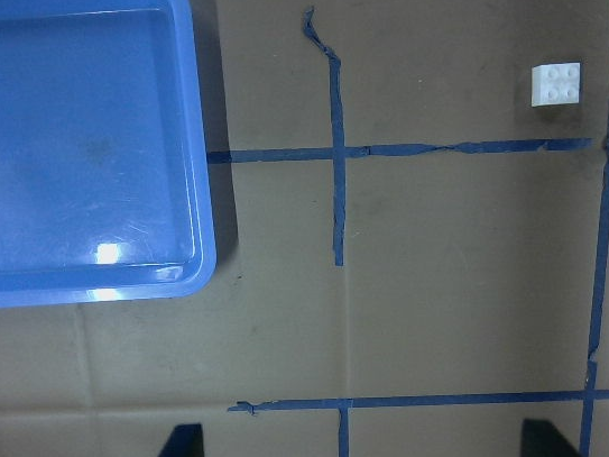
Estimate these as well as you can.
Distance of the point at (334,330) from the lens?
That's 48.7 cm.
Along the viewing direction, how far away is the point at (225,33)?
Around 44.2 cm.
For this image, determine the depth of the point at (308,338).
It's roughly 48.9 cm from the lens.
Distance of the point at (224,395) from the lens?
It's roughly 50.3 cm from the lens.
